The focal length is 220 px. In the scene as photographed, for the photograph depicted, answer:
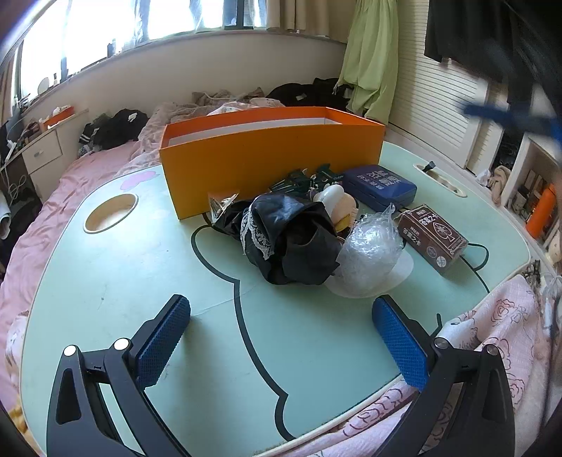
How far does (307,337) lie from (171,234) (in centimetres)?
13.5

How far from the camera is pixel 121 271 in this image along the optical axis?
0.436 ft

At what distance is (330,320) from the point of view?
11.2 centimetres

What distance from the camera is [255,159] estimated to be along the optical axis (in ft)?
0.562

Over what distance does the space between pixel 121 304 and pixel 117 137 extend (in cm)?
130.4

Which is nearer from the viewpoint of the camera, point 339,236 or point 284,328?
point 284,328

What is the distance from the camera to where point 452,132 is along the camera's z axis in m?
0.645

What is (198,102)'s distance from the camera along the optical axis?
1056 mm

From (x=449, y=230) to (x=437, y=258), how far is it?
0.101 feet

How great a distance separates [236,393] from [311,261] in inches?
2.96

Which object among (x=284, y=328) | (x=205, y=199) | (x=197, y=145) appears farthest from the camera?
(x=205, y=199)

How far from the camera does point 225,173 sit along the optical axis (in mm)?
171

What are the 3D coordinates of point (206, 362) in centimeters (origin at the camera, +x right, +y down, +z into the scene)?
(-3.7, 6.4, 9.2)

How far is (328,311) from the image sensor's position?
0.116 m

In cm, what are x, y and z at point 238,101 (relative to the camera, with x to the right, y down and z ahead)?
(-24.2, -79.4, 108.3)

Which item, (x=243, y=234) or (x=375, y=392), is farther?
(x=243, y=234)

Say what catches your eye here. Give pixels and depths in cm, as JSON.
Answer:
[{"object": "brown card box", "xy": [432, 237], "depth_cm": 13.3}, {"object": "crumpled black garment", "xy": [295, 239], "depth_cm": 10.7}, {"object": "orange box", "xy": [267, 155], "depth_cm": 17.2}, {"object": "pale green worktop", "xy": [123, 281], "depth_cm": 12.7}, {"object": "blue case", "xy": [379, 186], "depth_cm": 18.6}, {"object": "pale rounded bottle", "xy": [332, 195], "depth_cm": 14.8}]

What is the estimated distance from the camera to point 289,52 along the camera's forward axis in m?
1.032
